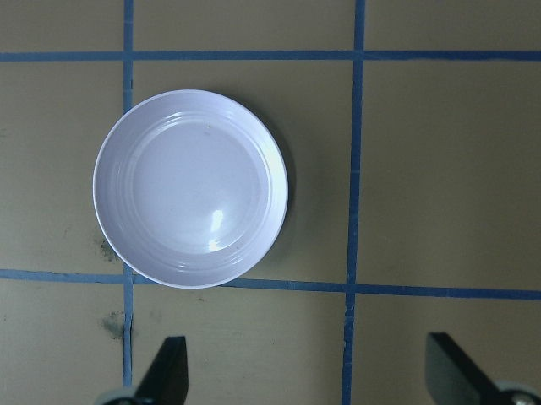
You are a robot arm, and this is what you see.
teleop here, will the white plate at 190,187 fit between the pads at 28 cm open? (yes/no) yes
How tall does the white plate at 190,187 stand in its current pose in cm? 2
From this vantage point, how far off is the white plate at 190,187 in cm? 42
